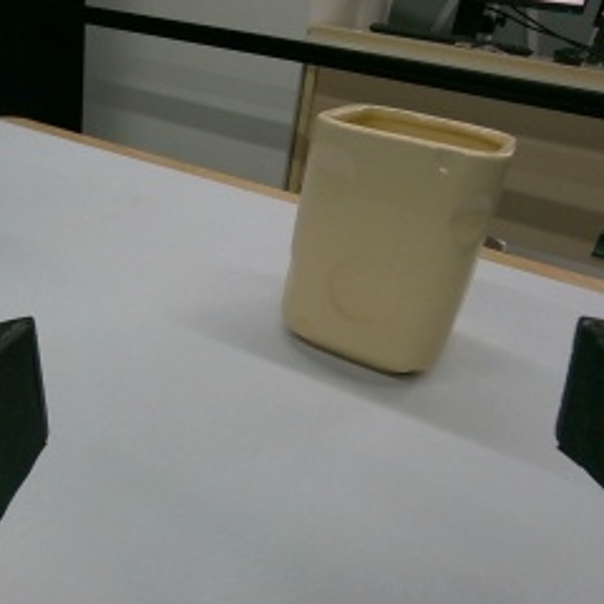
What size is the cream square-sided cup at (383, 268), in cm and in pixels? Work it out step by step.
Real size ≈ 13.2 cm
Edges: (362, 364), (418, 114)
Size in pixels = √((418 - 362)² + (364 - 114)²) = 256 px
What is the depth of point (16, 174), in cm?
45.2
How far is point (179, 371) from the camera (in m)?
0.243
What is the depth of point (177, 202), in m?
0.442
